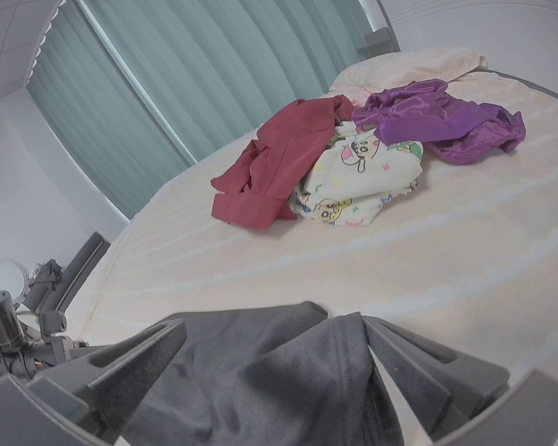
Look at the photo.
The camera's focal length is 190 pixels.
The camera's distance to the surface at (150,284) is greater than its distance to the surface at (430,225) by 8 inches.
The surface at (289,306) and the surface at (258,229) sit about 4 inches from each other.
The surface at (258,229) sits 10 inches from the camera.
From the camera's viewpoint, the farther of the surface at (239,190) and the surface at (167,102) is the surface at (167,102).
